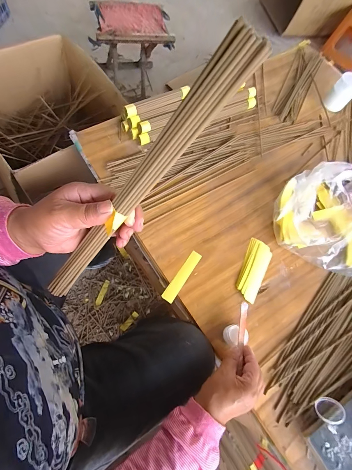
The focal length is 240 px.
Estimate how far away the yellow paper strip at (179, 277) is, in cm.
46.0
